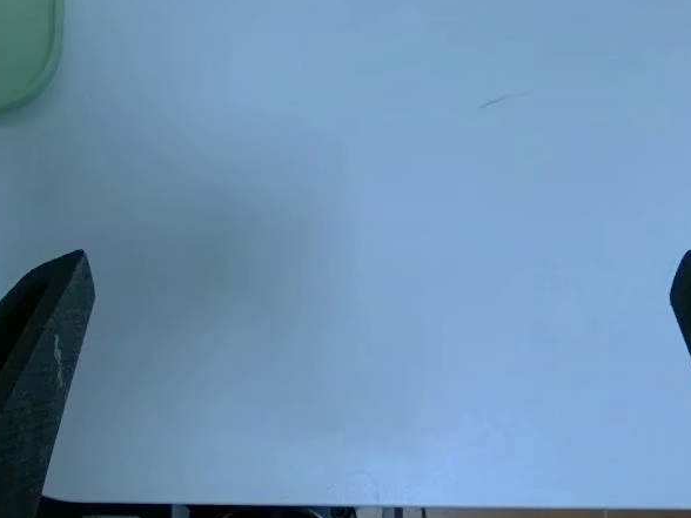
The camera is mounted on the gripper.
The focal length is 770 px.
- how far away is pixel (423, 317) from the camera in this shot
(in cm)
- Its depth is about 35.4 centimeters.
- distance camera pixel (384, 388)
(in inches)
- 13.7 inches or so.
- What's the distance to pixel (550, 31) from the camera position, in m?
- 0.378 meters, roughly.
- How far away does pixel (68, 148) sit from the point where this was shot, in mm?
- Around 343 millimeters.
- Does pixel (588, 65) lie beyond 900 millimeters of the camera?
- no
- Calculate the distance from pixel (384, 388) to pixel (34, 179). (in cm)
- Roughly 18.4 centimeters.
